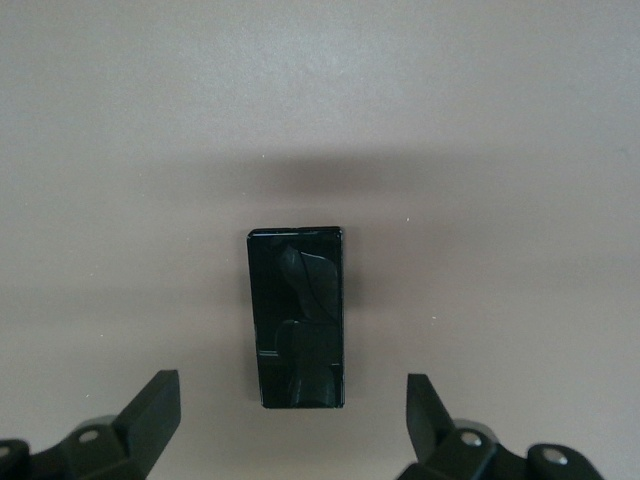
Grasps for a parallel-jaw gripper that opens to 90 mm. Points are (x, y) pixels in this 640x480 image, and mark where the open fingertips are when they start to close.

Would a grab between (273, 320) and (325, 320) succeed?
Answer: No

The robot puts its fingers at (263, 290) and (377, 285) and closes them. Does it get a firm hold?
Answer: No

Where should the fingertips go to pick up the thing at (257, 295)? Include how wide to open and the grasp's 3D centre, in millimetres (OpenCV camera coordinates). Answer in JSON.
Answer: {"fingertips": [[243, 321], [355, 318]], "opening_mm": 90, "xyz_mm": [-19, 64, 314]}

